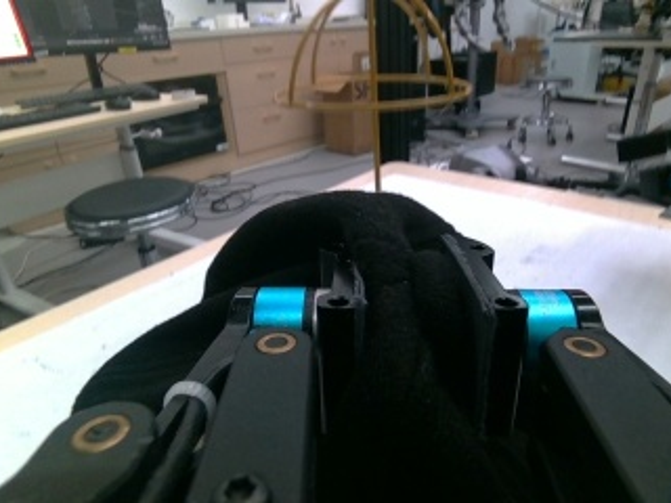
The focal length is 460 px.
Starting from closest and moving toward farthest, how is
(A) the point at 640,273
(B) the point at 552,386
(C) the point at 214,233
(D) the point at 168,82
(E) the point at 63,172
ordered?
(B) the point at 552,386
(A) the point at 640,273
(E) the point at 63,172
(C) the point at 214,233
(D) the point at 168,82

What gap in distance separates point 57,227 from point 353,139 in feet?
5.833

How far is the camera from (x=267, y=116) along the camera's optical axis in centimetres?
300.4

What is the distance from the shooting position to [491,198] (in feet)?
2.035

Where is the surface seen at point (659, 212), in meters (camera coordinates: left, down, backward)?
(-0.405, -0.048, -0.544)

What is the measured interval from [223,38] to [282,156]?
2.666 feet

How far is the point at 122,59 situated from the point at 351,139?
1.393m

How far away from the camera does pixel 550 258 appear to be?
46.1 cm

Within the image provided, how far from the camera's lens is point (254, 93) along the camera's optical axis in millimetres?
2897

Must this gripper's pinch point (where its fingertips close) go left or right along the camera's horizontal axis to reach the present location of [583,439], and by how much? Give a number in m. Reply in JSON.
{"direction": "right", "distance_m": 0.017}

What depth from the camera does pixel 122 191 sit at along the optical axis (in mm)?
1225

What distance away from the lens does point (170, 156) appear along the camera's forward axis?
2.646m

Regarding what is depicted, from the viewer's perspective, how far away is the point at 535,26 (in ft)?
14.453

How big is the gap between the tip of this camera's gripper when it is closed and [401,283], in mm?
21

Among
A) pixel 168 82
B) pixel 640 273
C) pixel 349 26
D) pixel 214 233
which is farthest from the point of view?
pixel 349 26

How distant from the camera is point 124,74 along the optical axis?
238.9 centimetres

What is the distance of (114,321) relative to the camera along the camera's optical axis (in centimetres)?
41.8

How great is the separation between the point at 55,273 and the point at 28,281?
9.7 centimetres

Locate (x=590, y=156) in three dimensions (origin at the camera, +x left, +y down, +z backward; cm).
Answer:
(-158.5, -59.4, -273.7)

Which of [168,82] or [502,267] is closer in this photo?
[502,267]

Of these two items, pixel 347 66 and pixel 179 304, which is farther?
pixel 347 66

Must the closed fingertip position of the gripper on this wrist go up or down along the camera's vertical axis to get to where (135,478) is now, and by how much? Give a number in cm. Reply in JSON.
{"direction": "down", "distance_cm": 1.8}

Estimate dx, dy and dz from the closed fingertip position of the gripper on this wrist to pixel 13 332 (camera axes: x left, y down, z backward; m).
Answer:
(0.300, 0.064, -0.302)

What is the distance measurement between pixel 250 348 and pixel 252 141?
10.017 feet

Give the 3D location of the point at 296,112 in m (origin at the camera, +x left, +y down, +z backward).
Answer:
(0.261, -0.954, -3.131)

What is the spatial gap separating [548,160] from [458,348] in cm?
298.8

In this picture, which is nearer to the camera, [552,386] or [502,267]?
[552,386]
